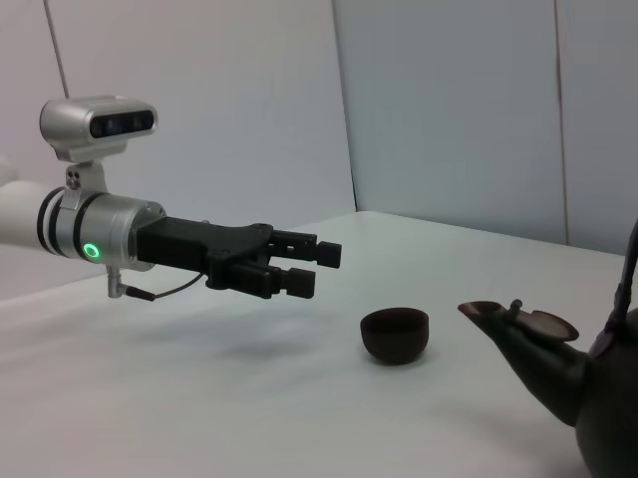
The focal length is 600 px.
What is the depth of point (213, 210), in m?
0.852
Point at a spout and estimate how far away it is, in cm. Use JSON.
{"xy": [552, 368], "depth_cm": 26.5}
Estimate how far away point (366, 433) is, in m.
0.360
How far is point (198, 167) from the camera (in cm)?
83.0
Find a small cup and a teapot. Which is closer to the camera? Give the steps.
Small cup: at (395, 334), depth ≈ 43.1 cm
Teapot: at (588, 388), depth ≈ 25.1 cm
Comparison: 25.1 < 43.1
Closer to the camera: teapot
